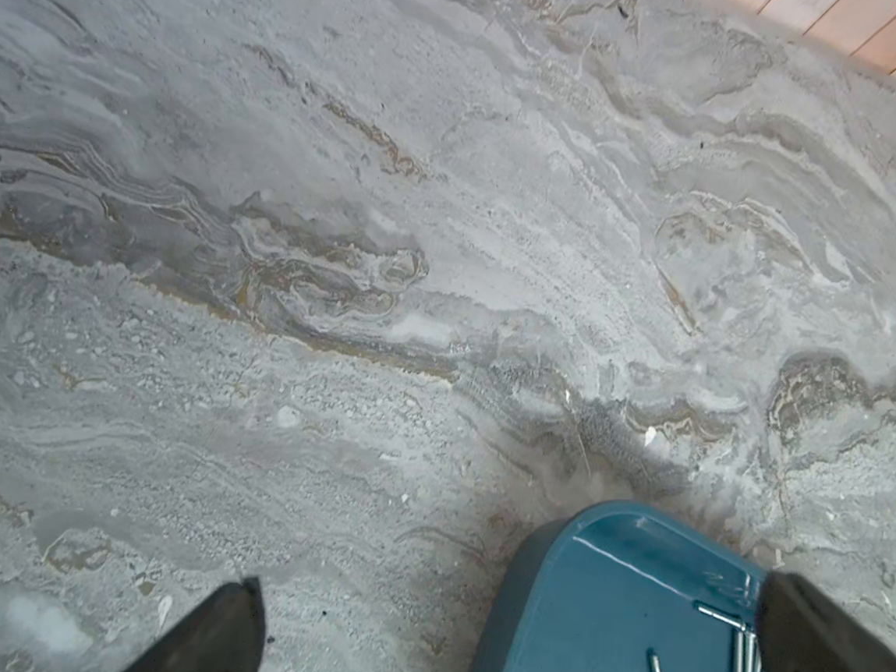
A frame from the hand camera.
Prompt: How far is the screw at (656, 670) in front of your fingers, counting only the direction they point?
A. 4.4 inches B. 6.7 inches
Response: A

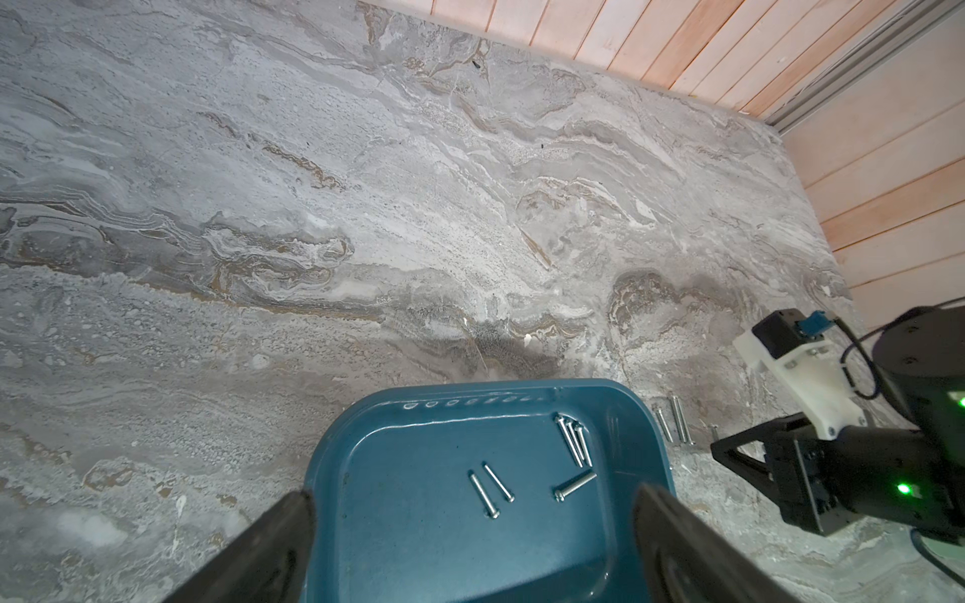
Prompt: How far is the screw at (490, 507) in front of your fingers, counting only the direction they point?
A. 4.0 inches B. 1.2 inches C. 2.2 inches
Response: A

